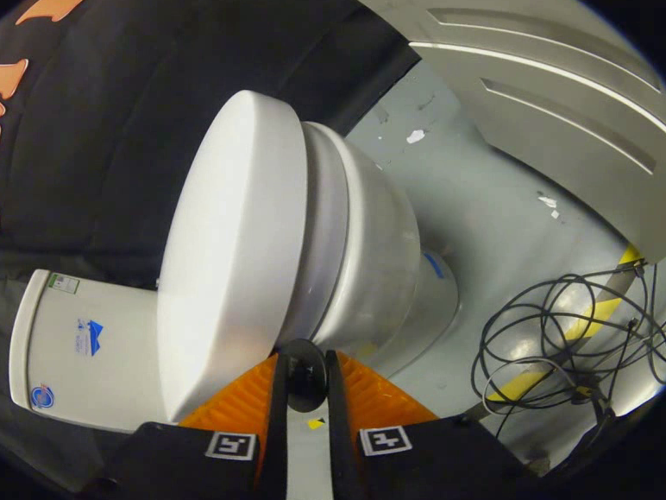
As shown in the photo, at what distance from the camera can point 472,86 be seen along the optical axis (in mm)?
308

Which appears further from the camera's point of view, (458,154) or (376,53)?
(376,53)

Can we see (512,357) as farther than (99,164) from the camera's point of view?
No

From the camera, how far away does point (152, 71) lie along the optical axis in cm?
56.4

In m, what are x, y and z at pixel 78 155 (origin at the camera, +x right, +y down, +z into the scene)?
(-0.915, -0.394, 0.624)

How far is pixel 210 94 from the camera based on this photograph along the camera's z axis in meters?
0.748

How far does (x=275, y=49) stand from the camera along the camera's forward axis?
70.8 centimetres

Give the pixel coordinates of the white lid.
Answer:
[235, 253]

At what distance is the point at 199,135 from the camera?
854 mm

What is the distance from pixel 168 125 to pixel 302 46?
59.3 centimetres

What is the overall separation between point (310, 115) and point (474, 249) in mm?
859

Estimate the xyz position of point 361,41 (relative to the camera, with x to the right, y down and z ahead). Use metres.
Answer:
(0.146, -0.941, 0.790)

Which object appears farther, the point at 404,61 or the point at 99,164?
the point at 404,61

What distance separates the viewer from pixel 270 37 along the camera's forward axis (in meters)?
0.659

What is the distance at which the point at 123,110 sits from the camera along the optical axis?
0.615 m

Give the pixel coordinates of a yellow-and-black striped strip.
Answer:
[615,283]

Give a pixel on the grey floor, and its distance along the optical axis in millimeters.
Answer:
(485, 218), 550 millimeters

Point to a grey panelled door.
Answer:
(545,89)

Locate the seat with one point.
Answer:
(323, 236)

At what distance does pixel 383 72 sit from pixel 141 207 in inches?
48.59

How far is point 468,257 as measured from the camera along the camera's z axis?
557mm

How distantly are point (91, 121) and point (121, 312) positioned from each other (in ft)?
2.545

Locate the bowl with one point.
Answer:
(377, 257)
